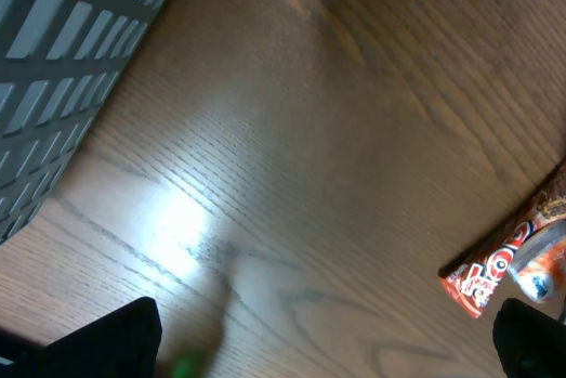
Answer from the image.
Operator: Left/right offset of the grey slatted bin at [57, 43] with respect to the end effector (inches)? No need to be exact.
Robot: Left 5 inches
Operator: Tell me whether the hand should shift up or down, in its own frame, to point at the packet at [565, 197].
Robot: Down
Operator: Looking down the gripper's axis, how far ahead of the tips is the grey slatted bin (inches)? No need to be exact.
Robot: Approximately 4 inches
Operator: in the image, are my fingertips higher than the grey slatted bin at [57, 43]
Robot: No
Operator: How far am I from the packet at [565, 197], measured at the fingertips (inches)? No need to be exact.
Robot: Approximately 13 inches
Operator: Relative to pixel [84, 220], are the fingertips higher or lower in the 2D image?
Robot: Lower
